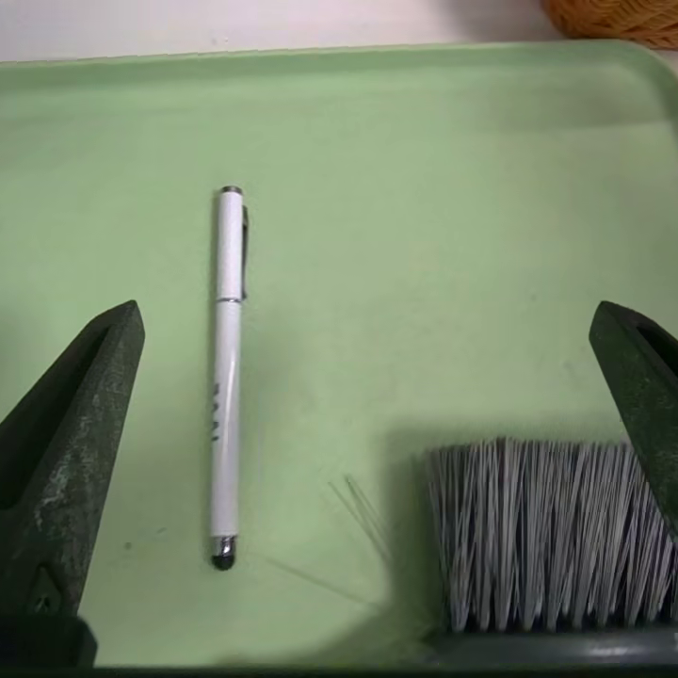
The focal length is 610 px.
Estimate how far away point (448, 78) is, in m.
0.285
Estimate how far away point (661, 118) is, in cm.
30.8
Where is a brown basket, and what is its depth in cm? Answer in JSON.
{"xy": [668, 29], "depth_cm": 30.7}
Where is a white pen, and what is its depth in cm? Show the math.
Position in the image: (232, 213)
Edge pixels: (221, 569), (233, 187)
Apparent size = √((233 - 221)² + (569 - 187)²) = 382 px
Real size ≈ 14.0 cm
Depth = focal length · real size / apparent size = 610 · 14.0 / 382 = 22.4 cm
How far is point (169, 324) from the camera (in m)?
0.223
